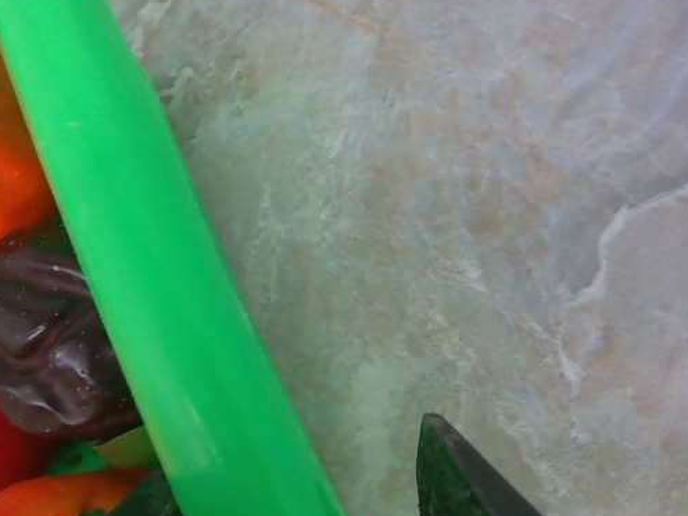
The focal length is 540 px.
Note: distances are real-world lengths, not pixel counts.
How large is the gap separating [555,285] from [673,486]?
0.173ft

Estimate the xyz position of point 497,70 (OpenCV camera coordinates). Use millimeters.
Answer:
(41, -50, 147)

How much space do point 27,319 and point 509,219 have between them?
0.384 feet

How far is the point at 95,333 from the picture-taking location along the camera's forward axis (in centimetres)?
10.9

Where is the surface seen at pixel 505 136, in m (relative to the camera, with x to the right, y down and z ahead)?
(0.043, -0.032, 0.145)

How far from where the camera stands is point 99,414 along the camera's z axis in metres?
0.108

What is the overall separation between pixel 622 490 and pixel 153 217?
0.126 m

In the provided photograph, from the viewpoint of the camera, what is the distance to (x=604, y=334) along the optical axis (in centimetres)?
13.7

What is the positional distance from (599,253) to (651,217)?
0.014 meters

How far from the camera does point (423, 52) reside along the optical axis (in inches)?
5.98

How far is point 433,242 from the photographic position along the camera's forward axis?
0.487ft

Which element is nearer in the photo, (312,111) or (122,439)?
(122,439)

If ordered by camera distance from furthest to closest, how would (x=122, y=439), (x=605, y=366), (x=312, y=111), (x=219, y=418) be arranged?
(x=312, y=111) > (x=605, y=366) > (x=122, y=439) > (x=219, y=418)

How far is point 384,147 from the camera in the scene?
6.03 inches

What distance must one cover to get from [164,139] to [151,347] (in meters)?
0.032

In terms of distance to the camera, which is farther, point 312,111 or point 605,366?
point 312,111

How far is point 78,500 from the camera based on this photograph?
10.9 centimetres

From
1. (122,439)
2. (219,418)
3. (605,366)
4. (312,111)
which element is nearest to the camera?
(219,418)

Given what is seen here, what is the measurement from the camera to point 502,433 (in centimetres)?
14.1

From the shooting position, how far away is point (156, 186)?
77 millimetres

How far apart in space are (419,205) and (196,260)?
0.279 feet

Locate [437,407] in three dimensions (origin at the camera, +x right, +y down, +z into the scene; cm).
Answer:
(2.5, 3.9, 14.6)
